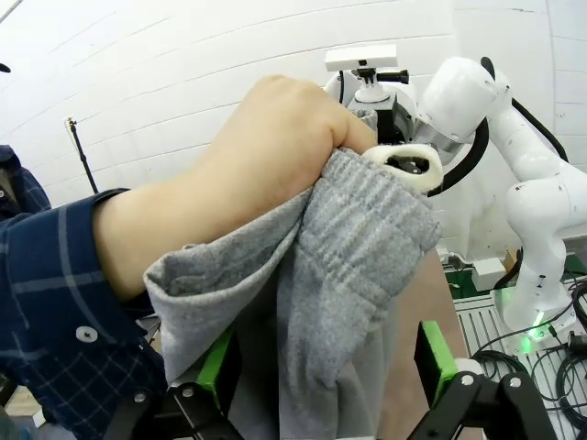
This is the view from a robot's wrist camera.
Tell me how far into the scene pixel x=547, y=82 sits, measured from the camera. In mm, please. roughly 1264 mm
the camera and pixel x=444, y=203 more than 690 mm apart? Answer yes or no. yes
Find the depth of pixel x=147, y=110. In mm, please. roughly 1738 mm
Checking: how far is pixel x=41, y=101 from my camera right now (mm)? roughly 1787 mm
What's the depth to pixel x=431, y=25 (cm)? roughly 130.2 cm
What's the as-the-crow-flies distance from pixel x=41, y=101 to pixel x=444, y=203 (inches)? roughly 109.3 in
